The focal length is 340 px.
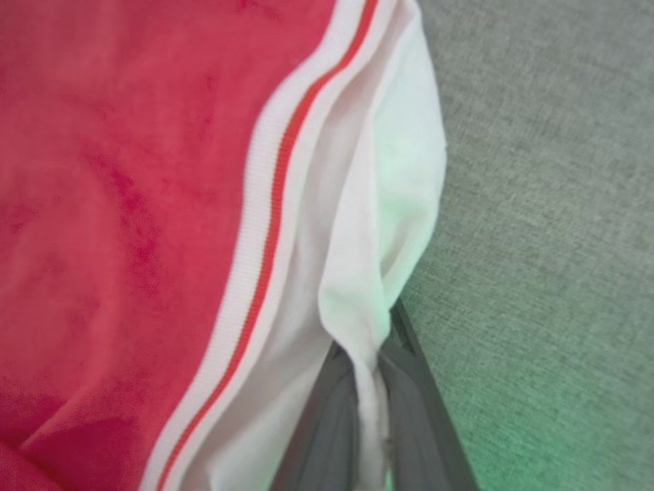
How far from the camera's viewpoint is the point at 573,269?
86 millimetres

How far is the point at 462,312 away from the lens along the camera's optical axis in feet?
0.298

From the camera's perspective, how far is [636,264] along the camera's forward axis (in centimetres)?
8.3

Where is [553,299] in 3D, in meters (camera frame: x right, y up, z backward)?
(0.062, -0.015, -0.087)

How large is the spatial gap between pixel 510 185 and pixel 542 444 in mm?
73

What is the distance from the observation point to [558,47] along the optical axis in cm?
8.9

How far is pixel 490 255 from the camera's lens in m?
0.089

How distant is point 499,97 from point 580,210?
3.9 centimetres

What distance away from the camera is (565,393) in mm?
86

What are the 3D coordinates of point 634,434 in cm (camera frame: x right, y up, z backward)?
(8.5, -5.2, -8.2)

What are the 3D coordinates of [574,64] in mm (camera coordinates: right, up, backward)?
(71, 52, -88)

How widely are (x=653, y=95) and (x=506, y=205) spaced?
0.054 meters

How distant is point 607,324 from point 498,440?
0.044m

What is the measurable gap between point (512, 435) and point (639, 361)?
1.59 inches

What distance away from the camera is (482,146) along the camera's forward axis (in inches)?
3.59

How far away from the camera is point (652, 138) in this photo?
0.084 m

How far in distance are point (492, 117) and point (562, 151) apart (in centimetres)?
2.2

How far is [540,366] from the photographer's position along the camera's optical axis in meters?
0.087
